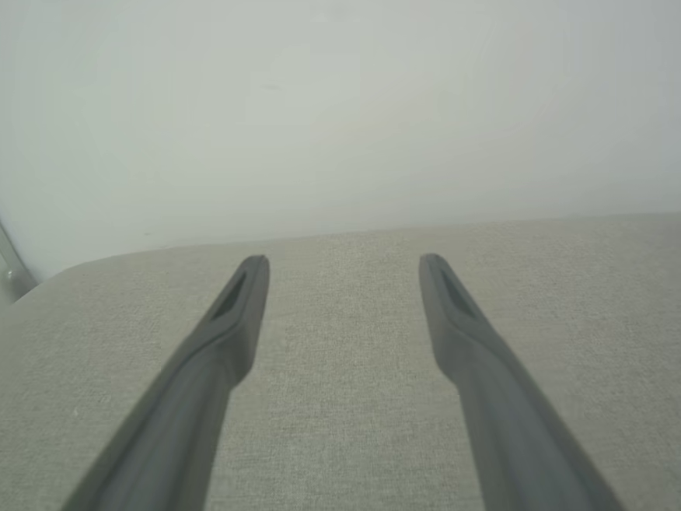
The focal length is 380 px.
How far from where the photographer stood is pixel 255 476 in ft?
0.710

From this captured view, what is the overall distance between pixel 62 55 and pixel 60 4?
0.237ft

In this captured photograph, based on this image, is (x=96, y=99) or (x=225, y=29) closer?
(x=225, y=29)

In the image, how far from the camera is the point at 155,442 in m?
0.062

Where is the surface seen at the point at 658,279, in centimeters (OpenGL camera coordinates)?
(27.9, -2.2, -31.7)

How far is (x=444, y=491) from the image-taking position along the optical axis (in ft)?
0.647

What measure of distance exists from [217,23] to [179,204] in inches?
12.10

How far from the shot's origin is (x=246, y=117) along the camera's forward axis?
607 millimetres

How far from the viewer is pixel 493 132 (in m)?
0.594

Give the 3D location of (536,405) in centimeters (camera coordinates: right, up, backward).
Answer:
(3.3, -2.5, -6.3)

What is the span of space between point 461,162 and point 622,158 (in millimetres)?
272

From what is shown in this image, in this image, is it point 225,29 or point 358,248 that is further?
point 225,29

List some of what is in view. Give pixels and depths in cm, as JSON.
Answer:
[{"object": "pale wall", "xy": [360, 88], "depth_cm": 57.4}]

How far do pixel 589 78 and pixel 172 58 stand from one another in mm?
637

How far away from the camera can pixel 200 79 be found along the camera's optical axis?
583mm

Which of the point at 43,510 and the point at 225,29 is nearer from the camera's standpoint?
the point at 43,510

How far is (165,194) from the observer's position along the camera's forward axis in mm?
684

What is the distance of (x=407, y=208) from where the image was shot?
2.184 feet
